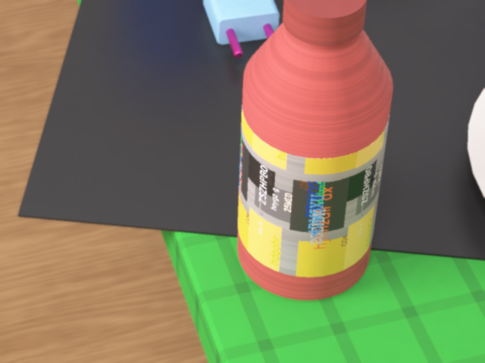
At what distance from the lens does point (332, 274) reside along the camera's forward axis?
0.578 metres

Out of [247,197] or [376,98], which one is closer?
[376,98]

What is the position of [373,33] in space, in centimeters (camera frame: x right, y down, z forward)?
(6.7, -7.5, 71.1)

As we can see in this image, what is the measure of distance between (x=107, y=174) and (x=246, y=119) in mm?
117

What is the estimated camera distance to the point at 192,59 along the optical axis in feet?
2.274

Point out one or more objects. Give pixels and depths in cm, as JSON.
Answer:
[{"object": "bottle", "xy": [312, 151], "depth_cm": 52.5}]

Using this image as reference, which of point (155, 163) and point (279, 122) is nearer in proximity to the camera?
point (279, 122)

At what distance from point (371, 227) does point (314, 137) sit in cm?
7.5

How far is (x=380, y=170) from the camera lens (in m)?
0.557

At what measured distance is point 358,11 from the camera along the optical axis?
1.644 ft

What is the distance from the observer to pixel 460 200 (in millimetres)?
630

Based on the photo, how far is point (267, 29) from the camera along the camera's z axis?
0.695m

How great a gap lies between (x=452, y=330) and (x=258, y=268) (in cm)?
8.4

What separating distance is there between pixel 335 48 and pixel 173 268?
1.289 metres

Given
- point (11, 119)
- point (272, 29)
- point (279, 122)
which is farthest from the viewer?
point (11, 119)

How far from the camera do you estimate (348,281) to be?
587 mm

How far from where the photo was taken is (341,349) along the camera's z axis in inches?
22.47

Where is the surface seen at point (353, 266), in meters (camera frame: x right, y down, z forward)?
(0.046, 0.035, 0.582)
